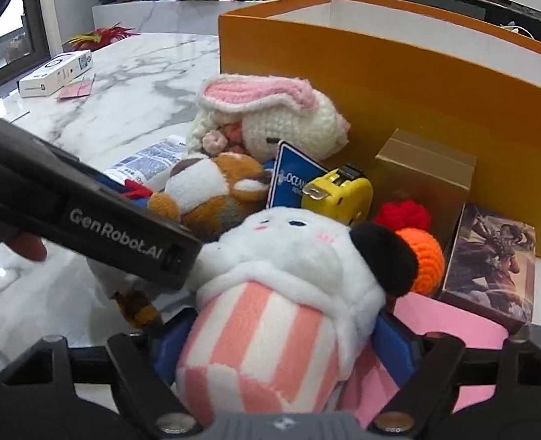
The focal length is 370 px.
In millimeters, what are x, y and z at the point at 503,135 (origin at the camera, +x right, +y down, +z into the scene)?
(142, -53, 192)

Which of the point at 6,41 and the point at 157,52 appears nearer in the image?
the point at 157,52

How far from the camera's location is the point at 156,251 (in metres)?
0.119

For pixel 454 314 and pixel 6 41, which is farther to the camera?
pixel 6 41

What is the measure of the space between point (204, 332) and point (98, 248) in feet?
0.140

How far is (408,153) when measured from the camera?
0.691 feet

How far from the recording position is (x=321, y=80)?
0.244 meters

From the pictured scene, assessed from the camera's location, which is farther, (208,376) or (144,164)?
(144,164)

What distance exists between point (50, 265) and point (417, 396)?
24.3cm

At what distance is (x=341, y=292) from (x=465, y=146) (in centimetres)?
15.5

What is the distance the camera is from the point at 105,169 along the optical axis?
0.309m

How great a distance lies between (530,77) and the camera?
31.3 centimetres

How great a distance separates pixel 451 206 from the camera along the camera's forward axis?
19.7 cm

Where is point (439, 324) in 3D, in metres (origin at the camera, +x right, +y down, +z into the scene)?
(0.081, 0.050, 0.160)

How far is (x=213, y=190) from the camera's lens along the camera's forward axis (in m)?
0.186

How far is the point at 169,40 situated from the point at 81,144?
387 millimetres

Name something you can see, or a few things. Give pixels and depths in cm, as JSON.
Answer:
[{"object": "box", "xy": [416, 90], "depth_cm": 21.1}]

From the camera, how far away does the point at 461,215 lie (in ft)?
0.721
